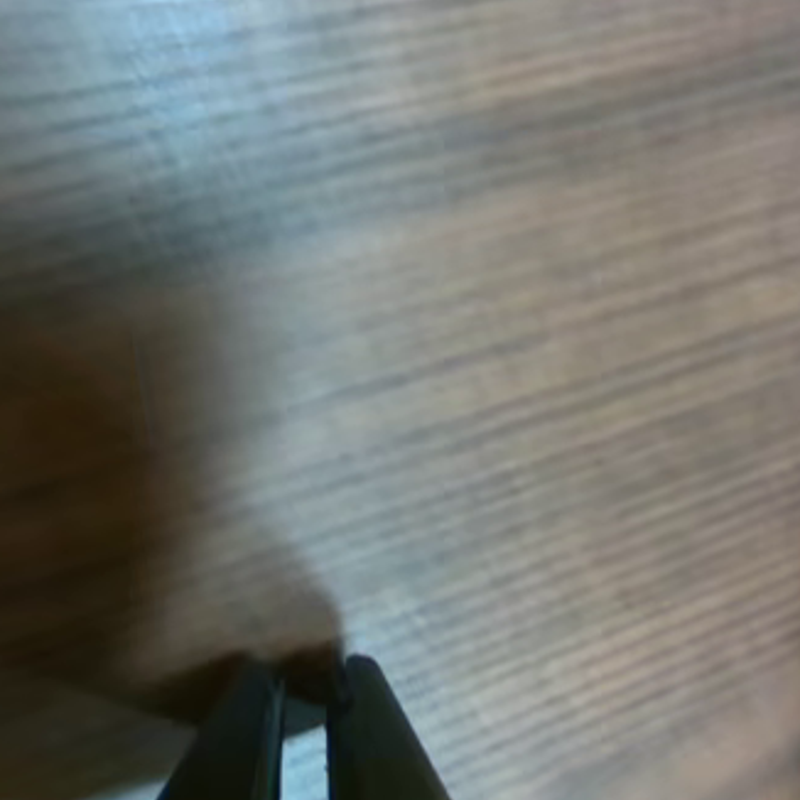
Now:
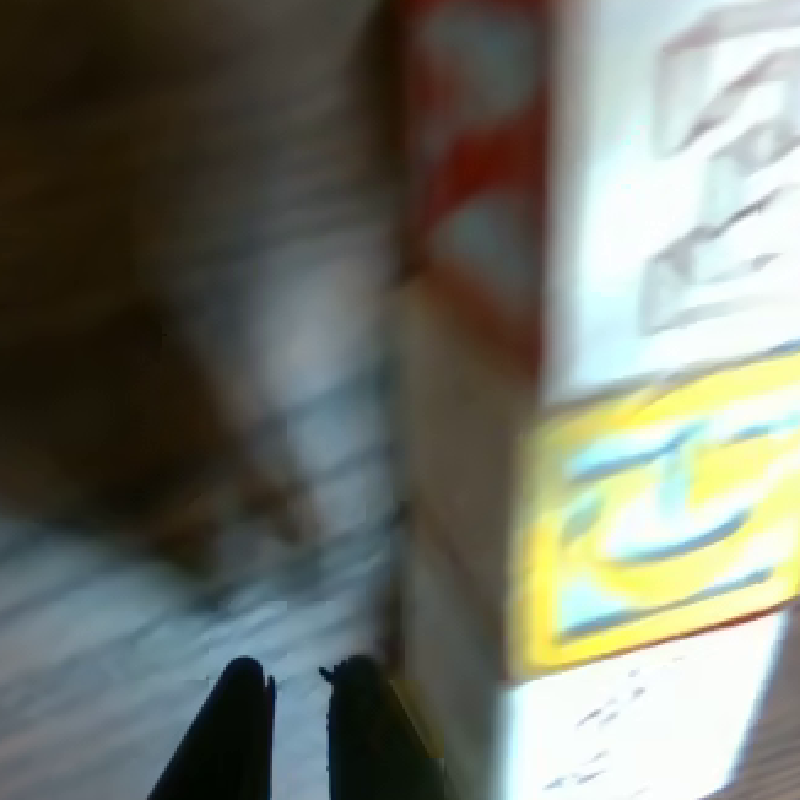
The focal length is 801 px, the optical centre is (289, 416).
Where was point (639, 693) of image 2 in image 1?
out of view
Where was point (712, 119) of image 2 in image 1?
out of view
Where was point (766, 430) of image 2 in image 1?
out of view
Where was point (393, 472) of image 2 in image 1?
out of view
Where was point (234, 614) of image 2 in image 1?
out of view
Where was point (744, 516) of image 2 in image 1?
out of view
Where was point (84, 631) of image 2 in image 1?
out of view
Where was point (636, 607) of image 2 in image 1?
out of view
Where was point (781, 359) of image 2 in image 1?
out of view
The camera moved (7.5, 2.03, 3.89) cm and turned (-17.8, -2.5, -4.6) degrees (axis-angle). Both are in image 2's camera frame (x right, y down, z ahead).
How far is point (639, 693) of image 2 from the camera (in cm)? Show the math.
Same point in image 1: out of view, so can't triangulate
Estimated depth ≈ 7.6 cm
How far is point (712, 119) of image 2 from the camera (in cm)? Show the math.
Same point in image 1: out of view, so can't triangulate
Estimated depth ≈ 4.9 cm
